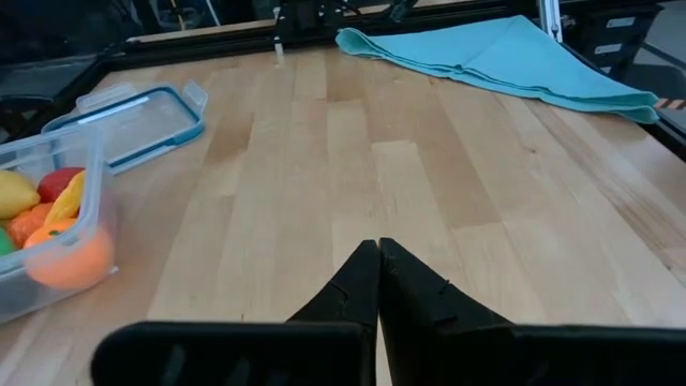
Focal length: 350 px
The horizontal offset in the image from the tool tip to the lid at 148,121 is 27 cm left.
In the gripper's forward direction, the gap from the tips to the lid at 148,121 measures 36 cm.
